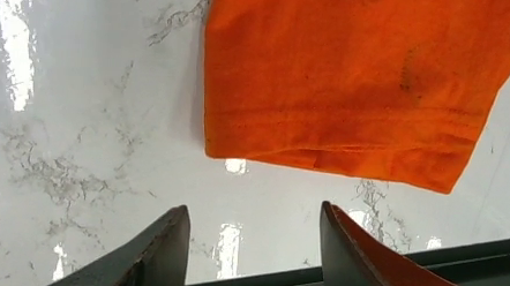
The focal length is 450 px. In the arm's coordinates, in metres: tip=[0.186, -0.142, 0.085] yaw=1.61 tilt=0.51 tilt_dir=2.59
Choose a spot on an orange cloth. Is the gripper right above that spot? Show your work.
Orange cloth: pixel (377, 8)
Where the gripper would land: (212, 144)
Offset right in the picture ≈ 0.081 m
Offset up in the picture ≈ 0.054 m
Picture right, in the arm's axes = (cos(yaw), sin(yaw)) = (cos(1.61), sin(1.61)) = (-0.039, 0.999)
Picture up, in the arm's axes = (-sin(yaw), cos(yaw)) = (-0.999, -0.039)
Move = offset right · picture right + offset up · picture up = 0.081 · (-0.039, 0.999) + 0.054 · (-0.999, -0.039) = (-0.057, 0.079) m
Target = tip + move = (0.186, -0.142) + (-0.057, 0.079) = (0.129, -0.063) m
Length of the move = √((-0.057)² + 0.079²) = 0.097 m
Lined up (within 0.02 m)? 0.097 ≥ 0.02, so no
